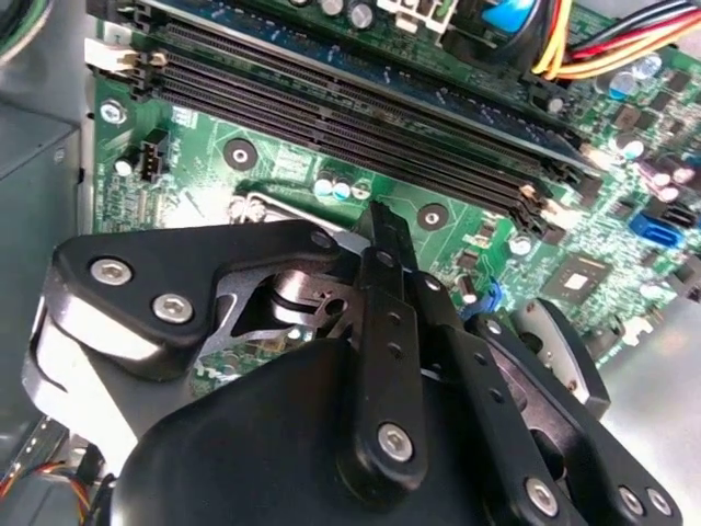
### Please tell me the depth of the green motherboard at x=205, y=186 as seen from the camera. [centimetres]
16.2cm.

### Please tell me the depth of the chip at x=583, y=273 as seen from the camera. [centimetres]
18.3cm.

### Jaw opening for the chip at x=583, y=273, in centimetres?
2.3cm.

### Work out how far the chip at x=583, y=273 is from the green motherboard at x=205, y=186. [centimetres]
15.8cm.

